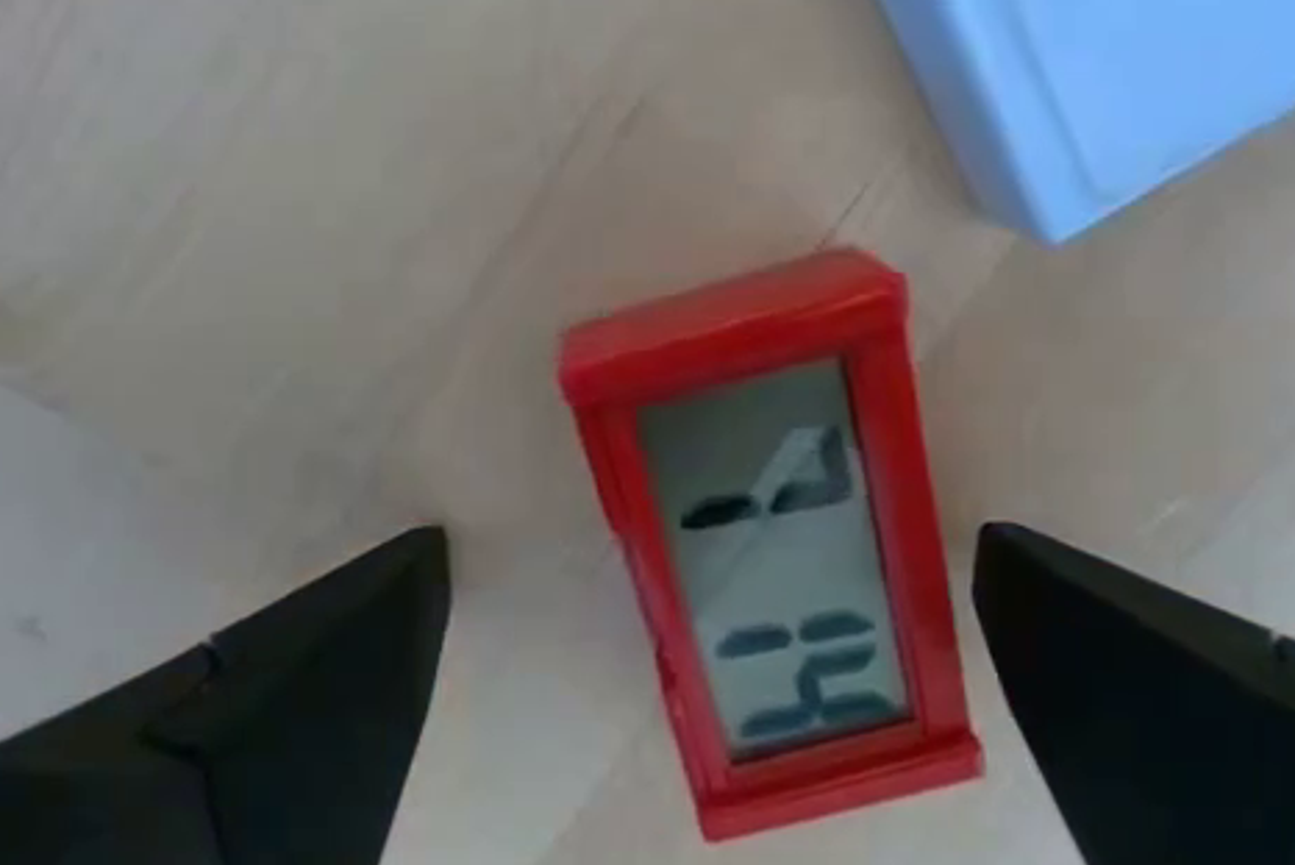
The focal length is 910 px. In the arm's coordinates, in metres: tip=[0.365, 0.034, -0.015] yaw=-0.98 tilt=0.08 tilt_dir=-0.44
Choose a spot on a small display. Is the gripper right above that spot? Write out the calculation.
Small display: at (748, 443)
Going straight down, the gripper lands at: (725, 566)
Offset right in the picture ~ -0.001 m
Offset up in the picture ~ 0.022 m
Picture right, in the arm's axes = (cos(yaw), sin(yaw)) = (cos(-0.98), sin(-0.98)) = (0.557, -0.830)
Picture up, in the arm's axes = (-sin(yaw), cos(yaw)) = (0.830, 0.557)
Move = offset right * picture right + offset up * picture up = -0.001 * (0.557, -0.830) + 0.022 * (0.830, 0.557) = (0.018, 0.013) m
New position = tip + move = (0.365, 0.034) + (0.018, 0.013) = (0.383, 0.047) m
Distance to move = sqrt(0.018**2 + 0.013**2) = 0.022 m
Lined up (within 0.02 m)? 0.022 >= 0.02, so no
